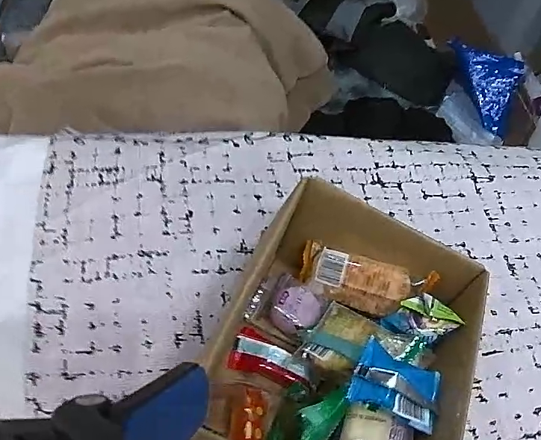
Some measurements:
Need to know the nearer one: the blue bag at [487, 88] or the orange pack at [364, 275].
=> orange pack
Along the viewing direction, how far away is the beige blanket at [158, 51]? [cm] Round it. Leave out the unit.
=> 66
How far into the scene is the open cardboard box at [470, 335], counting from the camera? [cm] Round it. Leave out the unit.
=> 34
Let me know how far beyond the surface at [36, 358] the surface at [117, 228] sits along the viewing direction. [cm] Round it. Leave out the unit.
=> 8
